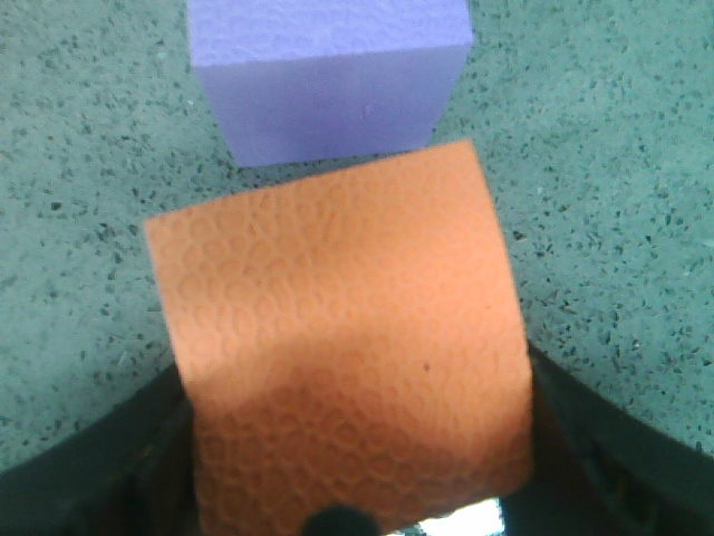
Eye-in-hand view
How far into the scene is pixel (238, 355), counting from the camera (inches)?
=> approximately 3.5 in
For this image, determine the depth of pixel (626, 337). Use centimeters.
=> approximately 16.4 cm
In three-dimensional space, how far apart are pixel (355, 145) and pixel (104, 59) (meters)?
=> approximately 0.087 m
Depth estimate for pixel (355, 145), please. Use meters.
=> approximately 0.164 m
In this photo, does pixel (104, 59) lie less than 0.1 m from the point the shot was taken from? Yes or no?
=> no
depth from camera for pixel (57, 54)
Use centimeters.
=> approximately 17.7 cm
